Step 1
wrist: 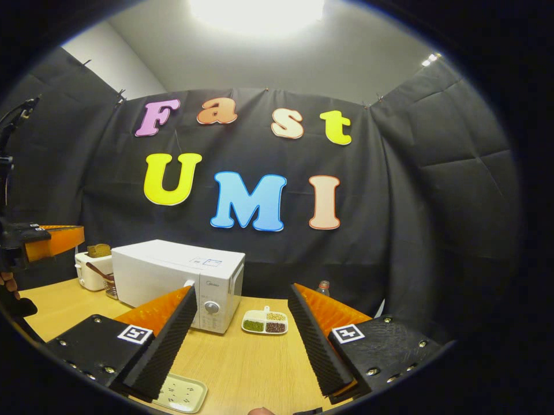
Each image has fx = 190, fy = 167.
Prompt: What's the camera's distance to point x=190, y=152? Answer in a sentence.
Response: The depth of point x=190, y=152 is 86.6 cm.

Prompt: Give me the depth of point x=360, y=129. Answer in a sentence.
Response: Seen from the camera, point x=360, y=129 lies at a depth of 96.2 cm.

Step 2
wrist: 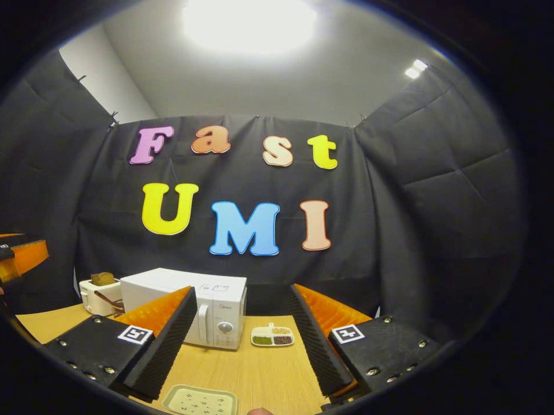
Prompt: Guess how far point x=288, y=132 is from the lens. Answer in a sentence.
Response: In this image, the depth of point x=288, y=132 is roughly 114.3 cm.

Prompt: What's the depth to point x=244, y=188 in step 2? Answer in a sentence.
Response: The z-distance from the camera to point x=244, y=188 in step 2 is 96.1 cm.

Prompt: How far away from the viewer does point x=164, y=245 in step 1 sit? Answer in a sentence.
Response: The distance between the lens and point x=164, y=245 in step 1 is 59.2 cm.

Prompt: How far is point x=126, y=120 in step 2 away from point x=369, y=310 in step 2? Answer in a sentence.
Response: A string stretched from point x=126, y=120 in step 2 to point x=369, y=310 in step 2 would measure 320.5 cm.

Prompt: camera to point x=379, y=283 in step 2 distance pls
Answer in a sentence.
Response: Looking through the camera, point x=379, y=283 in step 2 is about 83.8 cm away.

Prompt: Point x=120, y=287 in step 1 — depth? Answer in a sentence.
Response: Measured from the camera, point x=120, y=287 in step 1 is 38.1 cm away.

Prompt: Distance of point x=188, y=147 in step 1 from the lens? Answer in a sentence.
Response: As far as I can tell, point x=188, y=147 in step 1 is 86.9 cm from the camera.

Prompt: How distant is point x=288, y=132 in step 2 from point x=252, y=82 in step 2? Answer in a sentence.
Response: The distance separating point x=252, y=82 in step 2 and point x=288, y=132 in step 2 is roughly 147.0 cm.

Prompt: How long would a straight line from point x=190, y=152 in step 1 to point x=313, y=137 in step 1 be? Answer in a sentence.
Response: The vector from point x=190, y=152 in step 1 to point x=313, y=137 in step 1 has a length of 67.8 cm.

